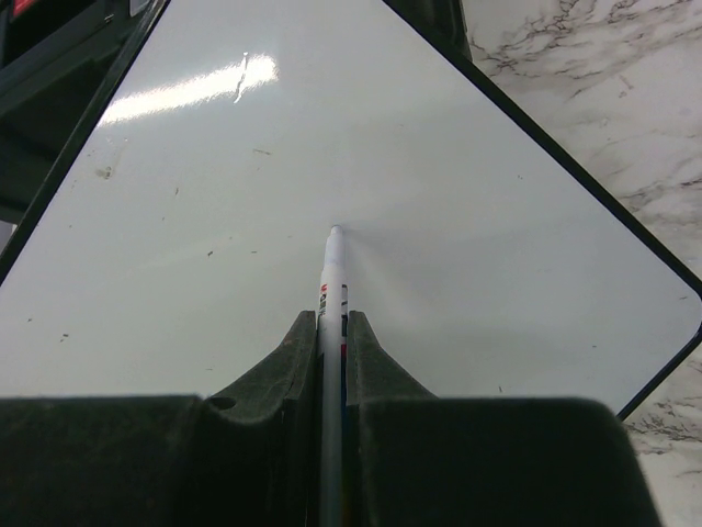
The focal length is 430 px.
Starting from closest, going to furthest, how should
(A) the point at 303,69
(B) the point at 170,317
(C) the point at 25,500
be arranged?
(C) the point at 25,500 < (A) the point at 303,69 < (B) the point at 170,317

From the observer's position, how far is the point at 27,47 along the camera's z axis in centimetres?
27.1

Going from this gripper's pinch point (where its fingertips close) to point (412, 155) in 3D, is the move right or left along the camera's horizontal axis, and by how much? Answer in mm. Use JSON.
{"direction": "right", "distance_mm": 31}

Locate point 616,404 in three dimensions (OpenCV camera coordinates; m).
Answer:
(0.144, 0.076, 0.234)

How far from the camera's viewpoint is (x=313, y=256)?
0.624ft

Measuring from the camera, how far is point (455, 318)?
20.8 cm

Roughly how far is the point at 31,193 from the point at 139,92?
0.237 metres

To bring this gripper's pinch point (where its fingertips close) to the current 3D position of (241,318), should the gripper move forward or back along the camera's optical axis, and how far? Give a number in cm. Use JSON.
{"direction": "forward", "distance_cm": 4.6}

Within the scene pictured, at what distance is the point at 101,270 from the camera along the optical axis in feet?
0.595

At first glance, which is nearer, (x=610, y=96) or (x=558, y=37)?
(x=610, y=96)

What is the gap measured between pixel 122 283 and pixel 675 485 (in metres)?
0.308

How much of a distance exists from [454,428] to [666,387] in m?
0.283

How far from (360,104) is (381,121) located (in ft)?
0.035

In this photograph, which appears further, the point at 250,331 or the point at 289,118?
the point at 250,331

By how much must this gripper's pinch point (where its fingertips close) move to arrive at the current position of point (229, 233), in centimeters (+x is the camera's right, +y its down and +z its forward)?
(-4.7, -3.3, 3.4)

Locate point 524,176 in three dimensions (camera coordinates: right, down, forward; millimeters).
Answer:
(76, -40, 190)

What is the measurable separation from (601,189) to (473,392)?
0.381ft

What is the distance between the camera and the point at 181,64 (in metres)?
0.162

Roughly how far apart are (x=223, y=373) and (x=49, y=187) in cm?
10.7

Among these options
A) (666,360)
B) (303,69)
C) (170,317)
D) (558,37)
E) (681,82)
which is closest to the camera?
(303,69)

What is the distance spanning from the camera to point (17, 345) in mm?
188

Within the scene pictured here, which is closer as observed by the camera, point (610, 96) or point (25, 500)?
point (25, 500)

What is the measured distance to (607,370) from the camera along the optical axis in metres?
0.227

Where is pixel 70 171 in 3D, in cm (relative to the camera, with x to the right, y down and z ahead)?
(-11.2, -3.7, 16.8)

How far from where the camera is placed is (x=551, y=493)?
0.100 feet

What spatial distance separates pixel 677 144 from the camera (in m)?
0.267

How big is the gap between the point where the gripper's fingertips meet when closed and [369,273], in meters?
0.051
